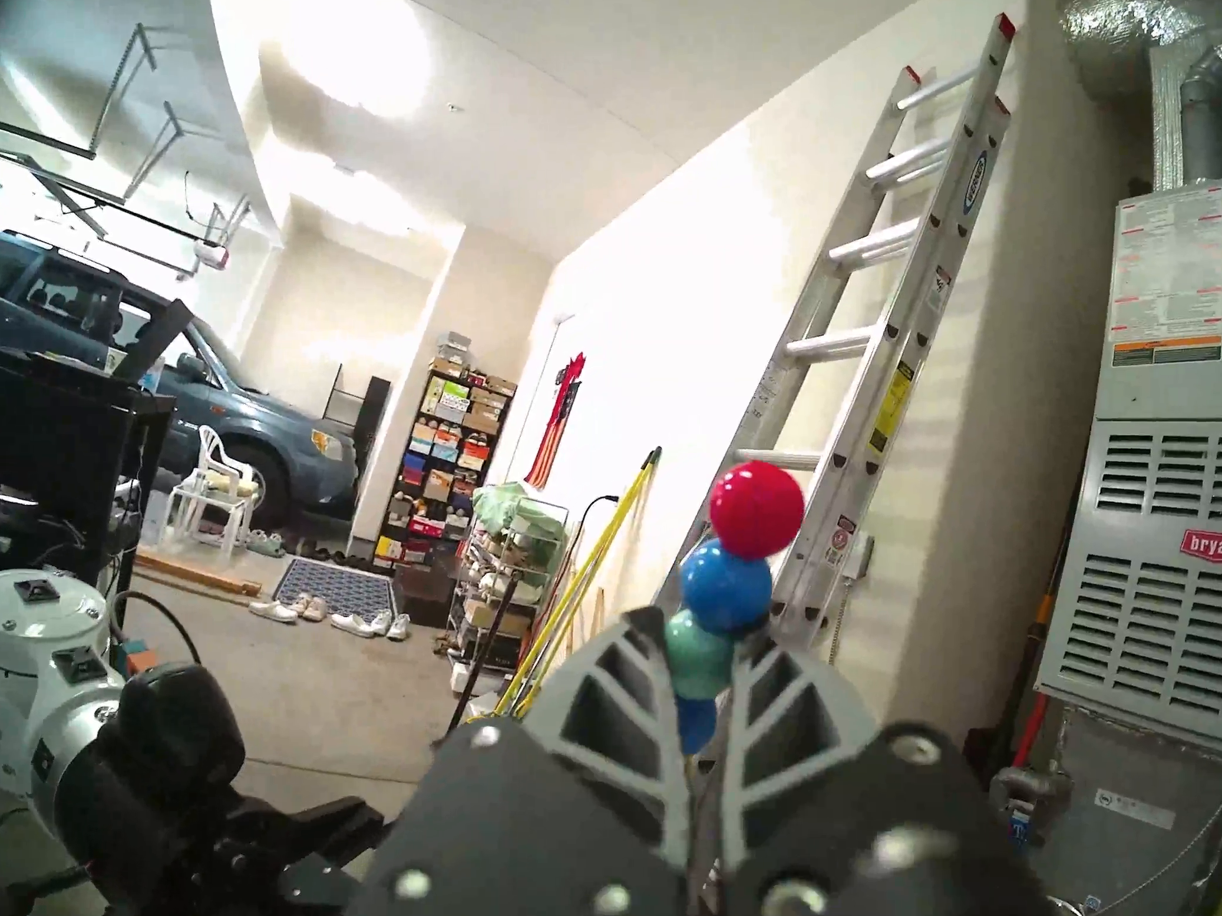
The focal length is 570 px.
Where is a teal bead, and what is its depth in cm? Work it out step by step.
Location: (698, 653)
Edges: (699, 625), (699, 699)
Apparent size = 699 - 625 = 74 px
Actual size ~ 1.3 cm
Distance from the camera = focal length * actual size / apparent size = 570 * 1.3 / 74 = 10.0 cm
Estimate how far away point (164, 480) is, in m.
3.737
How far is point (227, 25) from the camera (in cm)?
239.4
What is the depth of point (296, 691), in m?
2.283
